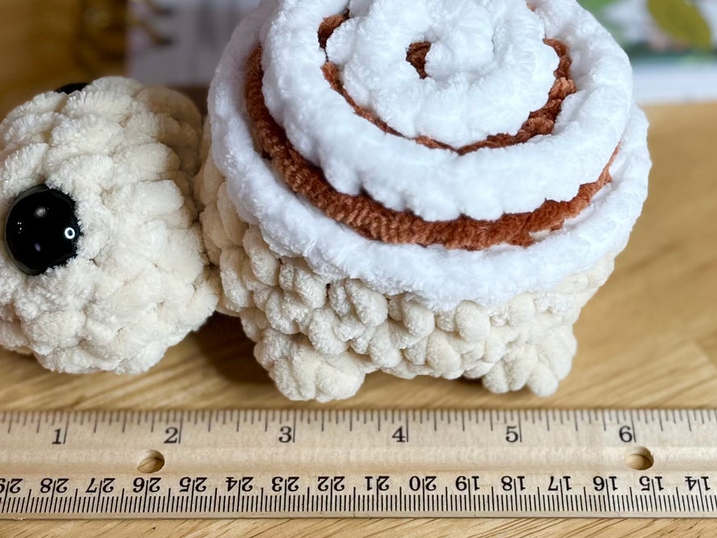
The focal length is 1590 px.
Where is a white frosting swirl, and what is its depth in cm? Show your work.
Position in the image: (460, 174)
Edge pixels: (209, 101), (644, 189)
Span in the image = sqrt((644 - 209)^2 + (189 - 101)^2) = 444 px
Actual span ≈ 8.9 cm
Distance = focal length * actual span / span in the image = 1590 * 8.9 / 444 = 31.9 cm
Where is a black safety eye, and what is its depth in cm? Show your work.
Position in the image: (42, 230)
Edge pixels: (34, 275), (49, 187)
Span in the image = sqrt((49 - 34)^2 + (275 - 187)^2) = 89 px
Actual span ≈ 1.9 cm
Distance = focal length * actual span / span in the image = 1590 * 1.9 / 89 = 33.9 cm
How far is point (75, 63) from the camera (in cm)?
44.9
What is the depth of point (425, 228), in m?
0.315
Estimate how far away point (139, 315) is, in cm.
34.4
